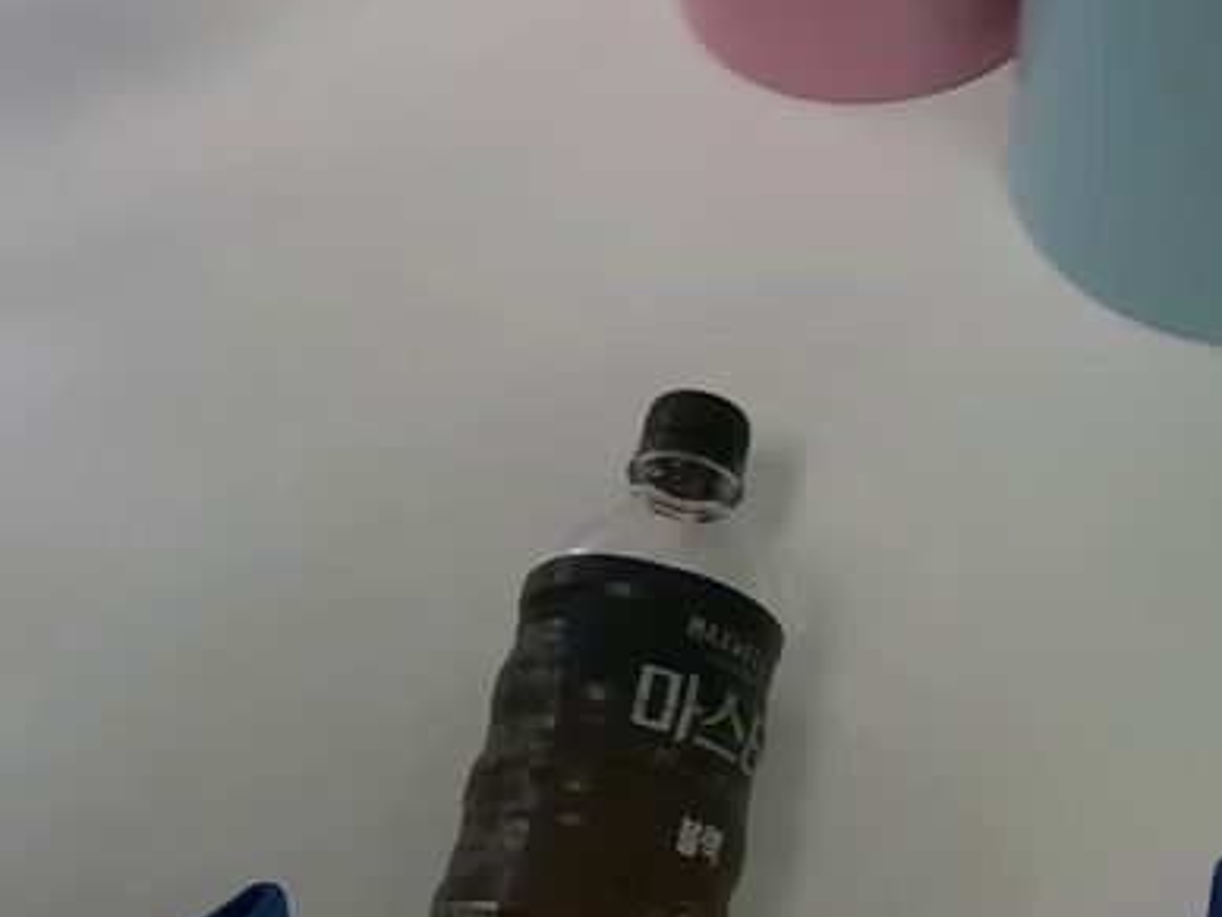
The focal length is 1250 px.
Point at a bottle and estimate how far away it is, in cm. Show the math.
Pixel: (615, 805)
Endpoints: (490, 721), (756, 775)
Size in the image = √((756 - 490)² + (775 - 721)²) = 271 px
Real size ≈ 6.4 cm
Depth = focal length · real size / size in the image = 1250 · 6.4 / 271 = 29.5 cm
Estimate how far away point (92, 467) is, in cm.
41.0
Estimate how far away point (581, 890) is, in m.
0.261
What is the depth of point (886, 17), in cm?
41.9
